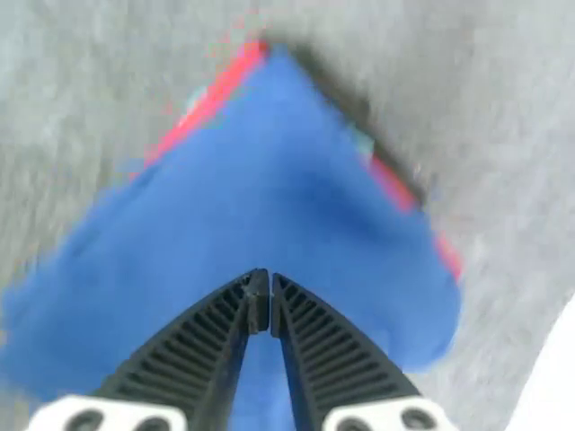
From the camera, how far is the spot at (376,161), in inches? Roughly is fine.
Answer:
~10 in
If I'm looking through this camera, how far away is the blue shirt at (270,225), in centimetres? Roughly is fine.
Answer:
~24 cm
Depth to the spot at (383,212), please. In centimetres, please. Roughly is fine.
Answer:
~26 cm
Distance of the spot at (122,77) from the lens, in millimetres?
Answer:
~208 mm
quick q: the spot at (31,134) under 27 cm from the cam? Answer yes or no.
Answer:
Yes
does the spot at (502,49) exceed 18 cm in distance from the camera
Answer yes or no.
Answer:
Yes
